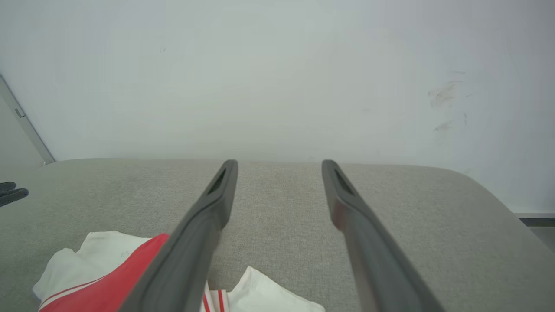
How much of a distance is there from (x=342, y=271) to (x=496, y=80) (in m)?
0.618

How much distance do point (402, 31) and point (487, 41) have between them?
0.200m

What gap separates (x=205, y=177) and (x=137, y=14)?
18.63 inches

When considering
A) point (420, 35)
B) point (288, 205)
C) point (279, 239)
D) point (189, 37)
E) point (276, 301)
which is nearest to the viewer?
point (276, 301)

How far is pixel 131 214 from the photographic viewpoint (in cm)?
34.8

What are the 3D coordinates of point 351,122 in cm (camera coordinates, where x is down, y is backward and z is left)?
(-8.6, -59.7, -21.0)

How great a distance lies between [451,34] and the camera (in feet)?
1.537

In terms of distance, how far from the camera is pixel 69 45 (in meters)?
0.590

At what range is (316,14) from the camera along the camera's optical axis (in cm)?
48.6

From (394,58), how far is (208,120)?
531mm

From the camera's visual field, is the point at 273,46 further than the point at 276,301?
Yes

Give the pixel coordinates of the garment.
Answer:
(108,281)

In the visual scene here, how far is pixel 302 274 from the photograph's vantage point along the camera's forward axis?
0.250 meters

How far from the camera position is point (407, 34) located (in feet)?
1.578

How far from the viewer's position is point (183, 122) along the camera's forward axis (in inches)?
26.07

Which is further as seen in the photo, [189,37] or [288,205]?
[189,37]

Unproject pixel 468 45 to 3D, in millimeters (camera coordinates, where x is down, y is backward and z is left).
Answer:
(-252, -473, -447)

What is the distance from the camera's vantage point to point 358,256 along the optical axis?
2.70 inches
